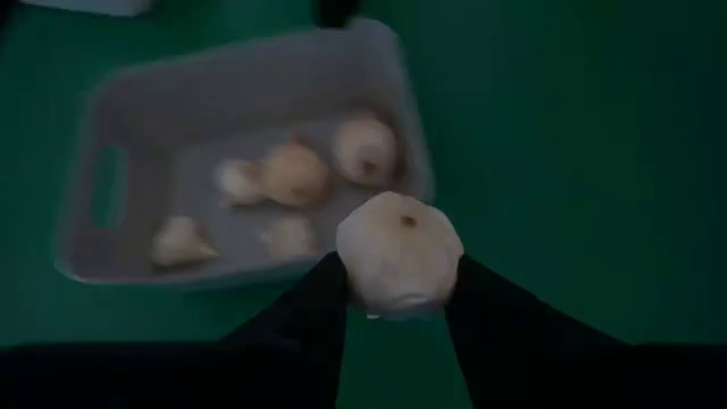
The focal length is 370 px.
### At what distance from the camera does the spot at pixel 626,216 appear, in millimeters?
The camera is 248 mm from the spot at pixel 626,216.

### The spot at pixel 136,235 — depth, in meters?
Approximately 0.254 m.

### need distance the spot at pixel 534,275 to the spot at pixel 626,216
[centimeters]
Just about 7.7 cm.

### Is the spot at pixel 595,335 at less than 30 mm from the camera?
no

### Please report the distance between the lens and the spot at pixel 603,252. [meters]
I'd say 0.242 m.

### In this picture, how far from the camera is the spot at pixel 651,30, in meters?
0.296 m, roughly.

